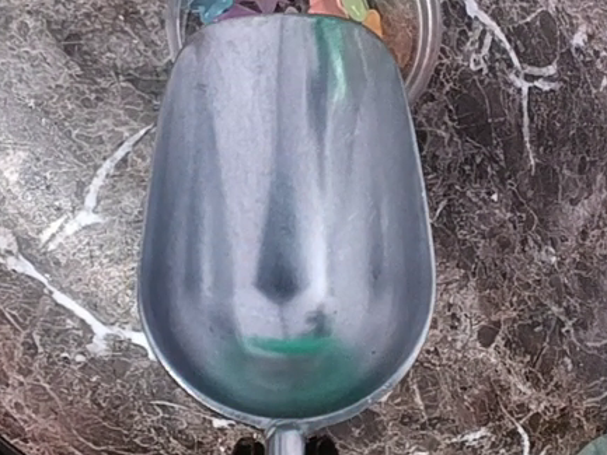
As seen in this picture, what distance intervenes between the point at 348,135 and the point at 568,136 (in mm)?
194

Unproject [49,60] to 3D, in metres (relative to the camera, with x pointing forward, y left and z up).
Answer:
(0.169, 0.103, 0.068)

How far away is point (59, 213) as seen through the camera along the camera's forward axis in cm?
18.7

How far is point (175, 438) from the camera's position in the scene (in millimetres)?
232

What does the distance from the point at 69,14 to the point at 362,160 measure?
14.8 centimetres

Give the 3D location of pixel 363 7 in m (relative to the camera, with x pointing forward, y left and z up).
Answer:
(0.169, -0.024, 0.084)

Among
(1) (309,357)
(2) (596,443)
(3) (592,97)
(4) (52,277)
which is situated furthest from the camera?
(2) (596,443)

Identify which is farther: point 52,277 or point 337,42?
point 52,277

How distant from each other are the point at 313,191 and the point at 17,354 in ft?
0.637

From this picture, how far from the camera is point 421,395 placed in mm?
256

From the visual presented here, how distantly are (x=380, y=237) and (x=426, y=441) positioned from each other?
22.9 centimetres

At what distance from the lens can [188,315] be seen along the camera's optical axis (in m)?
0.083

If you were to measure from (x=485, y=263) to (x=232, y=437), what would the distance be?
6.36 inches

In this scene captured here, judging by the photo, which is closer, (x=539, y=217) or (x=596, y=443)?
(x=539, y=217)

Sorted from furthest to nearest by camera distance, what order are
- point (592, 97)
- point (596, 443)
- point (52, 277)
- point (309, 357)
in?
point (596, 443) → point (592, 97) → point (52, 277) → point (309, 357)

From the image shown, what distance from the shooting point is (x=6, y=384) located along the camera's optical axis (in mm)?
204

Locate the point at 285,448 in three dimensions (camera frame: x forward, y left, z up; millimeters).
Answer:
(84, 3, -41)

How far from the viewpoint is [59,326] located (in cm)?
20.1

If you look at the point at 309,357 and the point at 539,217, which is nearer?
the point at 309,357

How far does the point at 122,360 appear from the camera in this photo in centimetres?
21.3

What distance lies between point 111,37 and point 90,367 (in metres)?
0.152

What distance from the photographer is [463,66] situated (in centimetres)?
20.5

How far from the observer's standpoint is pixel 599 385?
29.5cm
